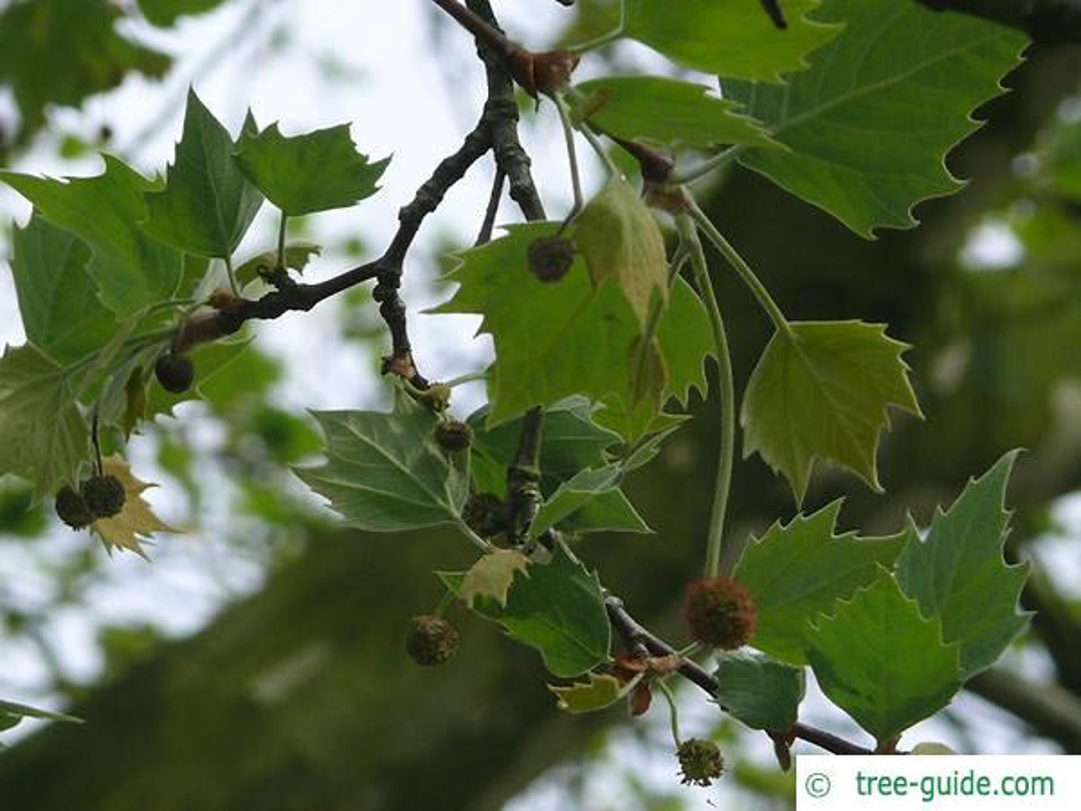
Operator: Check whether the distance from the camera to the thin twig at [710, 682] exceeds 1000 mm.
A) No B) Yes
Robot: A
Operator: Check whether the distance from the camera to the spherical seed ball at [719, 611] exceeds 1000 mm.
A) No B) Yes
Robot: A
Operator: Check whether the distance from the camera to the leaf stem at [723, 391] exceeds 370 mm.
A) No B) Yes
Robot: B
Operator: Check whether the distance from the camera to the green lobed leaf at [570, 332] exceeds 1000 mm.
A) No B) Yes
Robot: A
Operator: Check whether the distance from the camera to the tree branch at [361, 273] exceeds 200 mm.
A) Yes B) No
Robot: A
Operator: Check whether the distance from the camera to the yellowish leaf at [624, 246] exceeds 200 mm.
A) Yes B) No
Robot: A
